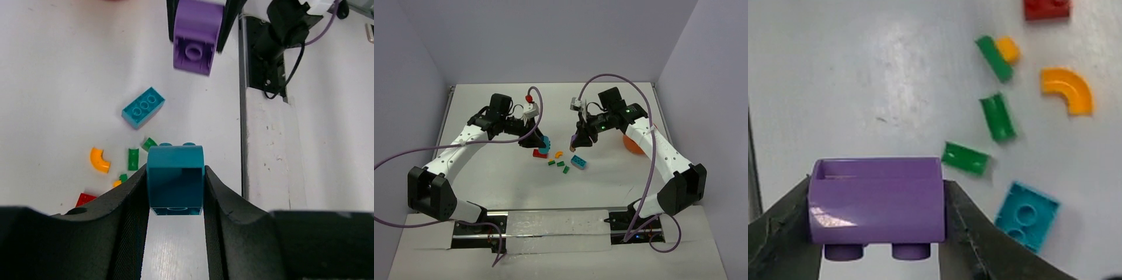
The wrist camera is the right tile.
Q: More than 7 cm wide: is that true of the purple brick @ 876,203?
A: No
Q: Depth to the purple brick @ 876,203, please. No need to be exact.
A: 12 cm
